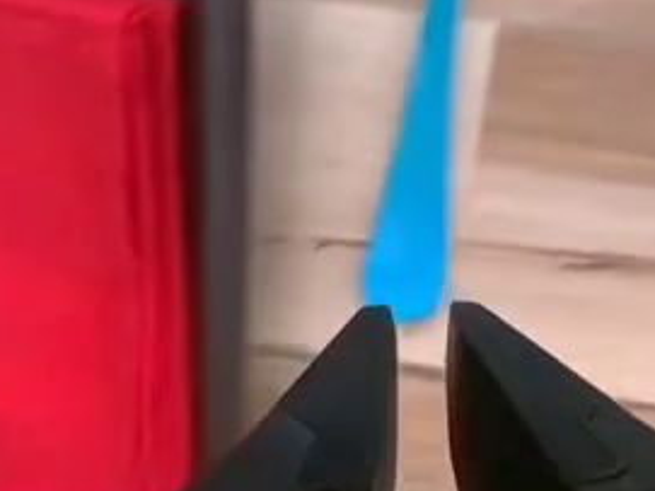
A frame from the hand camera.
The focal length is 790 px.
Give me the range from the camera to the point at 296,182. Report lengths in centimeters. Reply in plain English. The camera is separated from the point at 296,182 by 18.9 centimeters.
The point at 615,463 nearer to the lens than the point at 223,163? Yes or no? yes
Give me the depth of the blue handle at pixel 429,126. Report lengths in centimeters. Reply in plain English. The distance between the lens and the blue handle at pixel 429,126 is 17.4 centimeters.
